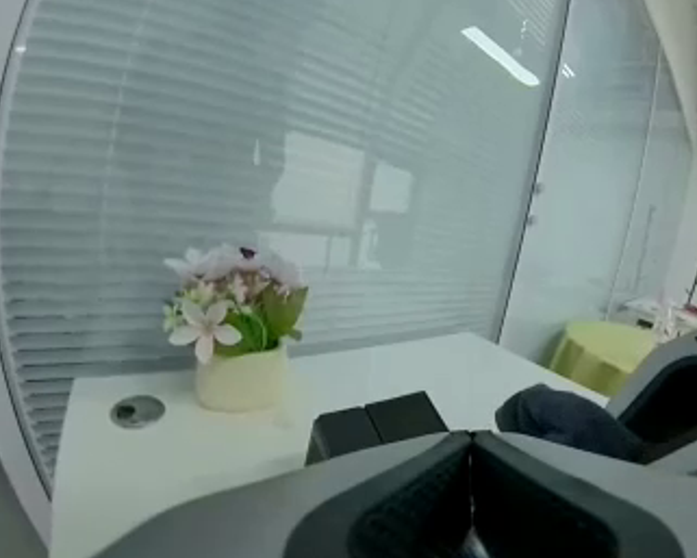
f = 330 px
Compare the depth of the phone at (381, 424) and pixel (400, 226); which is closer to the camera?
the phone at (381, 424)
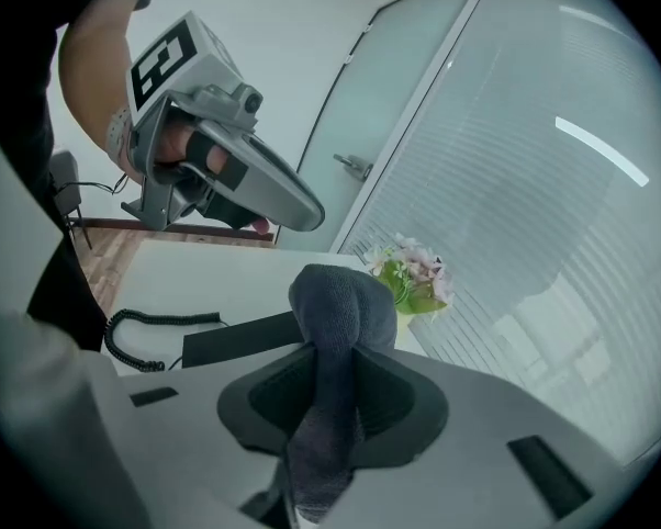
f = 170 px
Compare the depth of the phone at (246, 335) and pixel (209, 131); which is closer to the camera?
pixel (209, 131)
